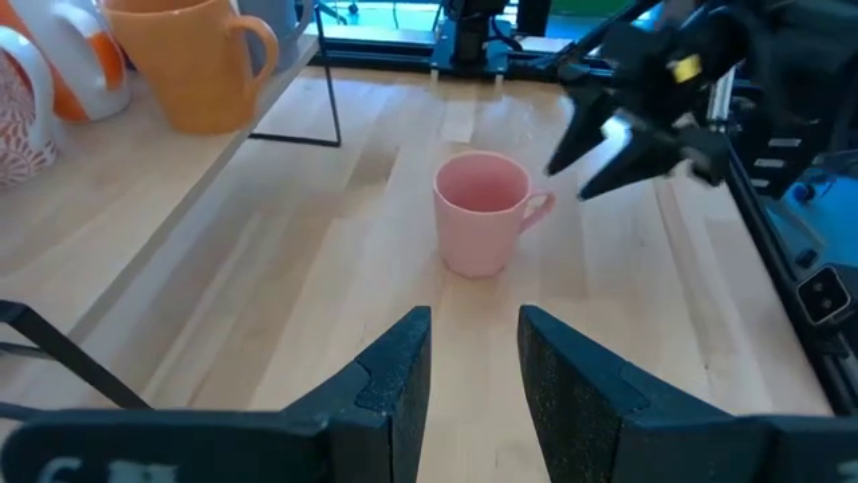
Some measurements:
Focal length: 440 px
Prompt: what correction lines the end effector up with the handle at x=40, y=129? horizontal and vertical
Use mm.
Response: 293 millimetres to the left, 29 millimetres up

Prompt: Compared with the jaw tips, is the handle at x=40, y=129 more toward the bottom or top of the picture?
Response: top

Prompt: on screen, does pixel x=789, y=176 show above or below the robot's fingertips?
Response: above

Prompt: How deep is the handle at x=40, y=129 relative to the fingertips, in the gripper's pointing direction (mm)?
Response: 222 millimetres

